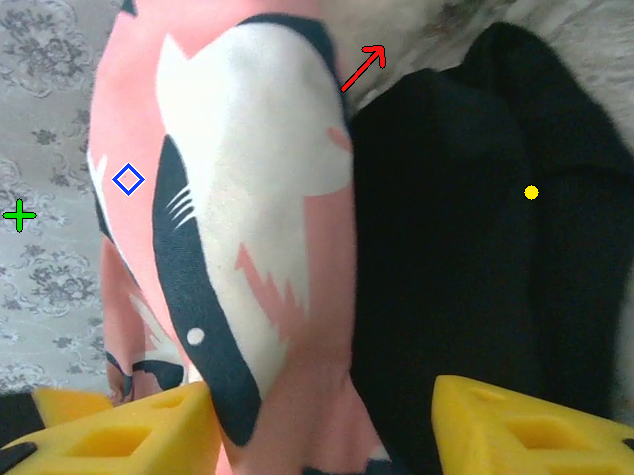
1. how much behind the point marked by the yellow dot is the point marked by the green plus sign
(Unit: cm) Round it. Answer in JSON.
{"result_cm": 19}
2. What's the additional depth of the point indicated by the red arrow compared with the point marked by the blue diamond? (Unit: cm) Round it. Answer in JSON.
{"result_cm": 3}
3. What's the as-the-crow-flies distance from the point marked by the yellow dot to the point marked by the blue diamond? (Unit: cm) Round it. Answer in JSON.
{"result_cm": 11}
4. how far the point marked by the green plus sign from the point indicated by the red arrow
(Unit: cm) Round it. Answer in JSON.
{"result_cm": 30}
